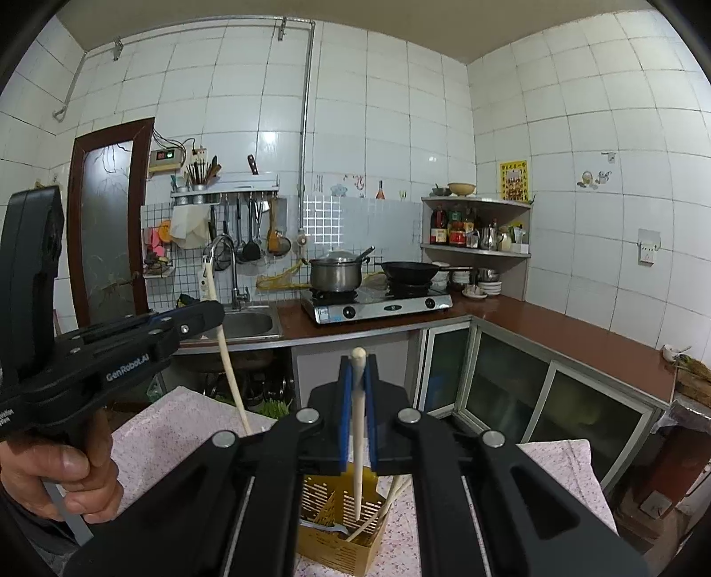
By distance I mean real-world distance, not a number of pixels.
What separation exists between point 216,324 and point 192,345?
2.974 feet

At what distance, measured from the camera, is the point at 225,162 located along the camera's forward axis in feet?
4.177

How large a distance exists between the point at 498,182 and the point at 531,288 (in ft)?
2.648

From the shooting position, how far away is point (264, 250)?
1.419 metres

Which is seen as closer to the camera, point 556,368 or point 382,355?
point 556,368

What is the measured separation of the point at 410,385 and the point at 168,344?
4.530 ft

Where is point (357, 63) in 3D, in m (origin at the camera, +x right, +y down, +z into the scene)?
(0.008, -1.554, 1.375)

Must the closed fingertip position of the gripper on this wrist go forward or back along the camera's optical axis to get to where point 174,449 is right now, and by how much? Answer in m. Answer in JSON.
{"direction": "forward", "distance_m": 0.277}

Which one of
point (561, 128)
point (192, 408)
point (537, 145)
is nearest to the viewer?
point (192, 408)

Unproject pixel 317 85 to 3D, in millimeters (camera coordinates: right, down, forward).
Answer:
(-239, -1286, 1340)

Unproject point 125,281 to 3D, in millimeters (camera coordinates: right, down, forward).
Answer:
(-1356, -62, 1185)

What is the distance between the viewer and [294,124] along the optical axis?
136.2 centimetres

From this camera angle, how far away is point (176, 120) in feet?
3.567

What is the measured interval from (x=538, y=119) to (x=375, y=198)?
1292 mm

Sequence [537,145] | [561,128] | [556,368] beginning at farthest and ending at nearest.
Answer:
[537,145] > [561,128] > [556,368]

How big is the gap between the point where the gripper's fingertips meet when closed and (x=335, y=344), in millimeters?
1051

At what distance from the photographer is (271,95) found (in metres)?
1.260

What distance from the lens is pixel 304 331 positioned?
1.096 metres

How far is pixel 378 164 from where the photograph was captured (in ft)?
5.260

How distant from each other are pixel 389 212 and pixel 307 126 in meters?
0.754

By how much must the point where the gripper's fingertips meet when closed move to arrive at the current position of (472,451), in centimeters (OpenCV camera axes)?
(3.2, 0.9, -6.6)

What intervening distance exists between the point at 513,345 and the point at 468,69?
2.298m

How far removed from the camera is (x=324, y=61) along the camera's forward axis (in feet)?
4.264

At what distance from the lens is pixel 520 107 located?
133.7 centimetres

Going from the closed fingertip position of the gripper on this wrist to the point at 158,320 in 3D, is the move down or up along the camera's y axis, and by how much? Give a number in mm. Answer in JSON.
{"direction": "up", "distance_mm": 20}

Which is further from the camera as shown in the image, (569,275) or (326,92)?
(326,92)

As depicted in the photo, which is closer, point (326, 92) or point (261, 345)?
point (261, 345)
